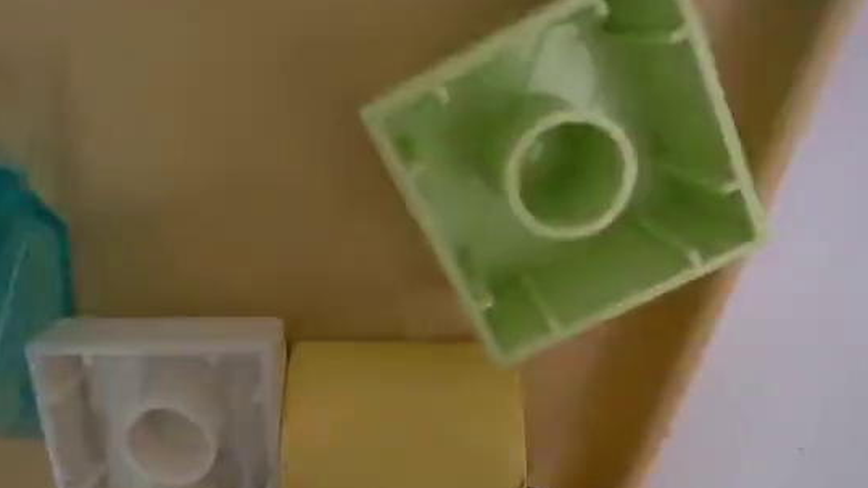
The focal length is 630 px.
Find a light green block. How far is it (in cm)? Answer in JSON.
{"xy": [564, 160], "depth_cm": 7.0}
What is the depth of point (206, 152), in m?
0.085
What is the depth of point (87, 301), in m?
0.093
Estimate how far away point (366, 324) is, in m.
0.094
